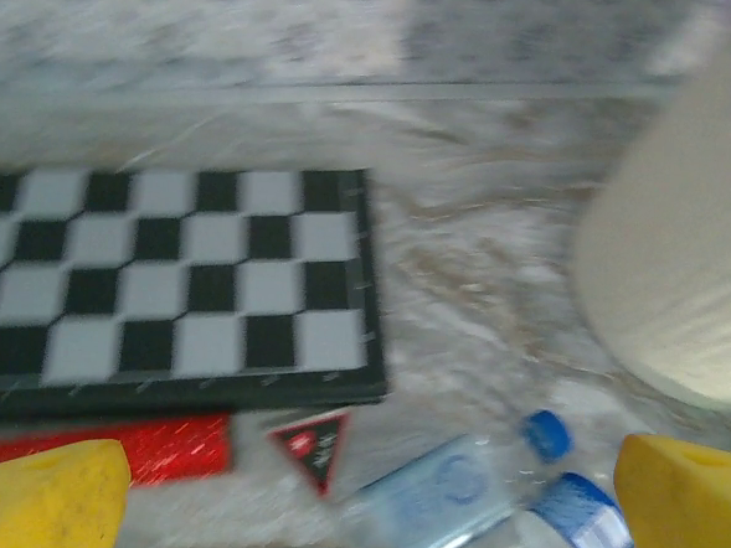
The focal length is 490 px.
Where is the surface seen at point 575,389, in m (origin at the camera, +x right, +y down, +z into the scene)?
(0.163, 0.090, 0.377)

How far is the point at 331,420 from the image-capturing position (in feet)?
1.116

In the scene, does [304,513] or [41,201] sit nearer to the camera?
[304,513]

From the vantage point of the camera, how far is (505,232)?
43.1 cm

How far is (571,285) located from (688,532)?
36.7 centimetres

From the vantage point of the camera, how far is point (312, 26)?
441 millimetres

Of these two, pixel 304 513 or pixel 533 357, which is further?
pixel 533 357

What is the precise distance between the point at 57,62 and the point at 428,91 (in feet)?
1.144

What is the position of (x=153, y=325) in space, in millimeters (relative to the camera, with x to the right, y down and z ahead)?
(-141, 34, 321)

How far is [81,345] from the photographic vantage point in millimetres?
310

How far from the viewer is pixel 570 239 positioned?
0.436 meters

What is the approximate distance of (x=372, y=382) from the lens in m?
0.321

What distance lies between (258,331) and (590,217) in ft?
0.903

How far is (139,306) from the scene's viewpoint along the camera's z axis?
325 millimetres

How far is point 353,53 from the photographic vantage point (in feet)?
1.555

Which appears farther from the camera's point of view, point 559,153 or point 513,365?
point 559,153

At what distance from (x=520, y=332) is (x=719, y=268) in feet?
0.497
